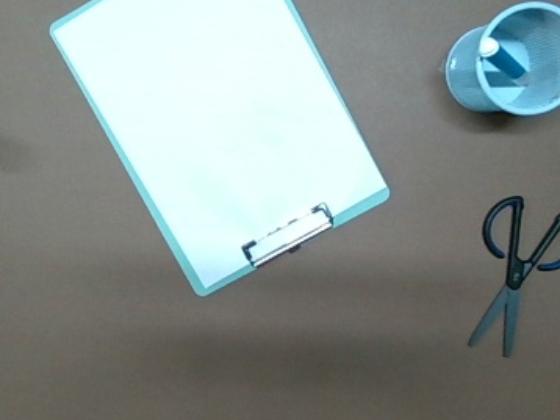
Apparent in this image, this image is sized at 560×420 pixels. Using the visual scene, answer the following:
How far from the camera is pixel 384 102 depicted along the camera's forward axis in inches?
23.76

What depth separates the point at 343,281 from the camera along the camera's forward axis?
2.036 ft

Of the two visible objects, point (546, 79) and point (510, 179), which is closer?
point (546, 79)

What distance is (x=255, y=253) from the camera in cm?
61.3

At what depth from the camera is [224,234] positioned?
613 mm

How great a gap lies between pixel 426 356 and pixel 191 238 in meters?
0.271

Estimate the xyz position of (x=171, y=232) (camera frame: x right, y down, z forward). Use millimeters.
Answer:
(-111, 23, 613)

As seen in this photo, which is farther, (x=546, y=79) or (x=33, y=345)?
(x=33, y=345)

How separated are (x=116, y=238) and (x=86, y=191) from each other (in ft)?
0.185

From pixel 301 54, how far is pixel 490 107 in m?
0.184

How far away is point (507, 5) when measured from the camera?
0.595 m

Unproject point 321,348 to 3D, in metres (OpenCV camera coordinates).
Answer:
(0.042, 0.144, 0.627)

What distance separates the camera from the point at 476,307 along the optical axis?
62.4 cm

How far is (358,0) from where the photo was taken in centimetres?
59.4

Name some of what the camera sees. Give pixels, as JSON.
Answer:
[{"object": "blue marker", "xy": [502, 58]}]

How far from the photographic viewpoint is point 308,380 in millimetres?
630

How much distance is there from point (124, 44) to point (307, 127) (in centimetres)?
19.8

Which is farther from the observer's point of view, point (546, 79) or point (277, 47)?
point (277, 47)
